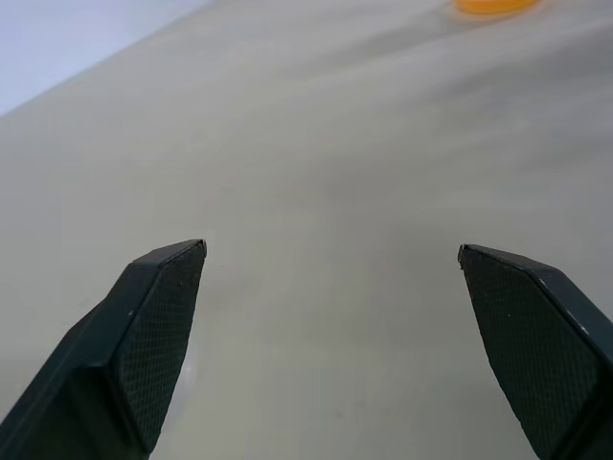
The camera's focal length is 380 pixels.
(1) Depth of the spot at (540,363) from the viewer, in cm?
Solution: 6.8
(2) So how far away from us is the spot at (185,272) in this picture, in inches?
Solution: 3.4
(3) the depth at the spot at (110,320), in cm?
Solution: 6.2
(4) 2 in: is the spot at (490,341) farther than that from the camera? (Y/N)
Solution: Y
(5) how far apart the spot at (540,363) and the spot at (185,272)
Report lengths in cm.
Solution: 7.4
